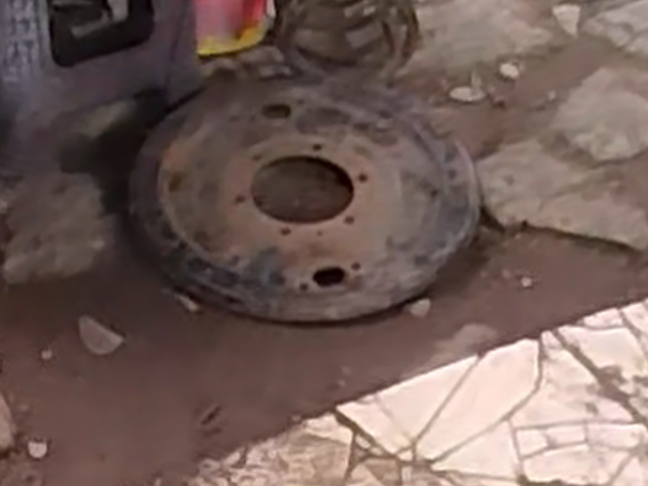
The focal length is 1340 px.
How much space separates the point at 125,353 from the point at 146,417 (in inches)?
2.85

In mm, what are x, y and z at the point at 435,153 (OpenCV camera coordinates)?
(98, -79, 1226)

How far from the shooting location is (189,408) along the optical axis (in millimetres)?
1046

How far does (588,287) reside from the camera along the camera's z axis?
116.5cm

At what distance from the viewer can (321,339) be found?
1.092 m

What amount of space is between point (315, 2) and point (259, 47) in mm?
73

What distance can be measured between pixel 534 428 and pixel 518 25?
60.4 cm

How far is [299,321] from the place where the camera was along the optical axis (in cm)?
109.9

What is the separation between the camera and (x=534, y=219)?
47.05 inches

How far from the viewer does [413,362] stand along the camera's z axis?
1.074 meters

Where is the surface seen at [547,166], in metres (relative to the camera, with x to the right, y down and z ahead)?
(0.198, -0.068, 1.241)

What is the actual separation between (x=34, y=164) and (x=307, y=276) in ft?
0.903

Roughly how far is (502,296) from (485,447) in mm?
189

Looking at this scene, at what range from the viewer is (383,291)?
3.667 feet

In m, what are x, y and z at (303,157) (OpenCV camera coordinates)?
(-0.020, -0.079, 1.252)

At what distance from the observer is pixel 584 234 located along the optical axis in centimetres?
118.7

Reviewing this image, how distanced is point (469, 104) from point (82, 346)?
502 mm

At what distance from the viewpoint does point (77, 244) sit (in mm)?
1154
